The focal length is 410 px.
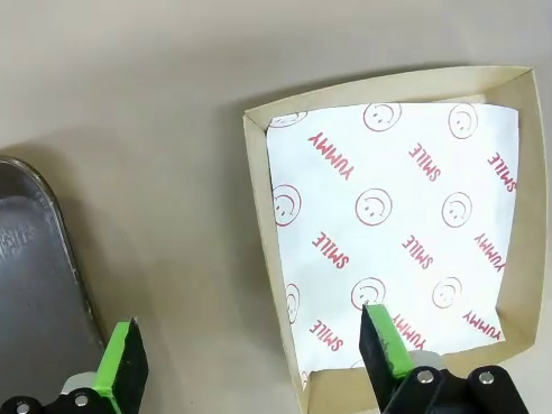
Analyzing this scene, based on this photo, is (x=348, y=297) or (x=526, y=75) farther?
(x=348, y=297)

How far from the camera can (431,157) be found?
18.3 cm

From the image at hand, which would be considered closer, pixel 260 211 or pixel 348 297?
pixel 260 211

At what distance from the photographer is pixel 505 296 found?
20.0 cm

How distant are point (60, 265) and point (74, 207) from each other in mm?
30

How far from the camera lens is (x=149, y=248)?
182mm

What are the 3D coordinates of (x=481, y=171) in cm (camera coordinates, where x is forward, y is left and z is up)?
(18.7, -10.4, 1.7)

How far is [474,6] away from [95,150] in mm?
198

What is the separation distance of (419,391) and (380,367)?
0.02 meters

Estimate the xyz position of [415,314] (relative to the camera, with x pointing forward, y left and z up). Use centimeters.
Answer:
(20.0, -7.4, -5.6)

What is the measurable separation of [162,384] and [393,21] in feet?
0.71

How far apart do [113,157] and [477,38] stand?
0.19 m

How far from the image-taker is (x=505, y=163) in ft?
0.60

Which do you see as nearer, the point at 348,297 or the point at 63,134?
the point at 63,134

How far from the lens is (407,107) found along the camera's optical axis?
176 mm

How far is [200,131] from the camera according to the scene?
0.571 feet

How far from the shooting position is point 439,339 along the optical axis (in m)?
0.20

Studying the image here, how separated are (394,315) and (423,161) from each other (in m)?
0.08

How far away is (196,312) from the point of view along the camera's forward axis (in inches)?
7.51

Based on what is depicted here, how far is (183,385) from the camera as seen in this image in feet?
0.65

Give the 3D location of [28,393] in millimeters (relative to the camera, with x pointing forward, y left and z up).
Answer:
(189, 142, -111)
